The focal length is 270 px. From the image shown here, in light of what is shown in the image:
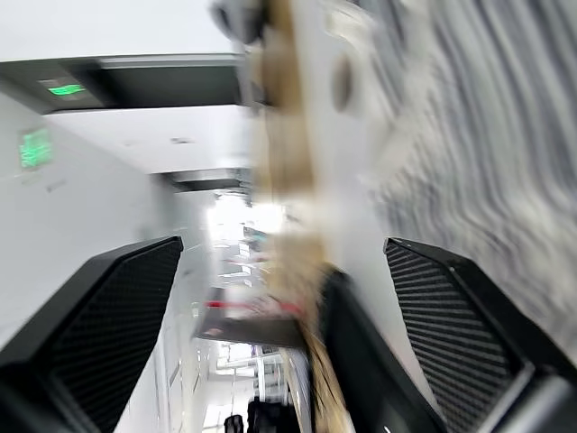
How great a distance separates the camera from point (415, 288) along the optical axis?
0.257 ft

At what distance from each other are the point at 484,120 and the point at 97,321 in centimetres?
16.1

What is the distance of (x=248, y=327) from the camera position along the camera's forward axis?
23.73 inches

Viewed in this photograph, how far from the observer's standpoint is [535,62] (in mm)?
98

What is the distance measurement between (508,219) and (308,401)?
59.4 cm

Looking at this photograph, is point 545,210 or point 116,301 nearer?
point 116,301

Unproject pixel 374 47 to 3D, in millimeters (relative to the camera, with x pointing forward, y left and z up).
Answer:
(195, -61, 131)

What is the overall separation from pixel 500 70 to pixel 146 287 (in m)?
0.155

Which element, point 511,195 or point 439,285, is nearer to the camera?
point 439,285

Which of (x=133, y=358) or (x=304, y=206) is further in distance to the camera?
(x=304, y=206)

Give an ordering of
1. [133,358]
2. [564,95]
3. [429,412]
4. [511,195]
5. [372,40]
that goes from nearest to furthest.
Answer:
[133,358] < [564,95] < [511,195] < [429,412] < [372,40]

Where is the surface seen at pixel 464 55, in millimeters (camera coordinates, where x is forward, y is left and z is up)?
(126, -81, 81)

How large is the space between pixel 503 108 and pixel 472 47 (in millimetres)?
32

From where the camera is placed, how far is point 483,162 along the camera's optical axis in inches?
5.05

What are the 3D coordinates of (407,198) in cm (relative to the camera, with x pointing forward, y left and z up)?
(18.9, -8.2, 2.3)

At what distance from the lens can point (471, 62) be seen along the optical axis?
0.124 meters

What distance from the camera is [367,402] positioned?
0.220 metres

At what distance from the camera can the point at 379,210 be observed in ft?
0.743

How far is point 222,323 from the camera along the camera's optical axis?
592 mm

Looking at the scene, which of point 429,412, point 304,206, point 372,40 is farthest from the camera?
point 304,206

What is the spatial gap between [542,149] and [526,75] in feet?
0.094

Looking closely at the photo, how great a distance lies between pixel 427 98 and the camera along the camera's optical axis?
0.155m
